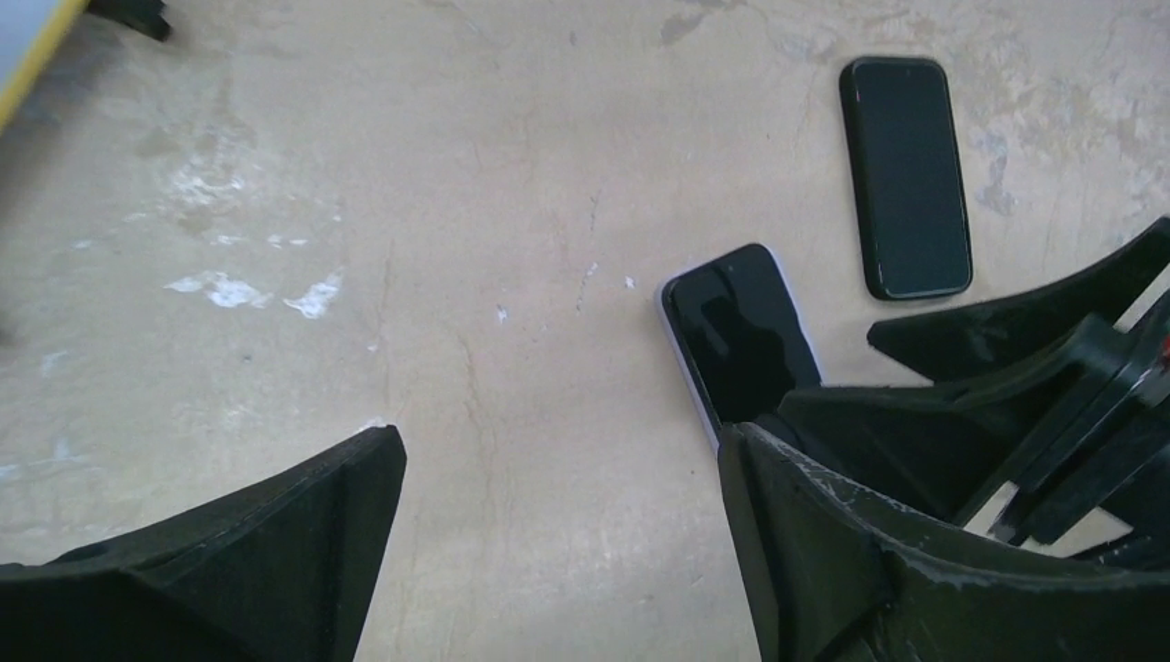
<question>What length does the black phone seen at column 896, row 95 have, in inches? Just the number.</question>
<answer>5.9</answer>
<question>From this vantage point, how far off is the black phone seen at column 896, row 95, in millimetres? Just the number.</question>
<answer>363</answer>
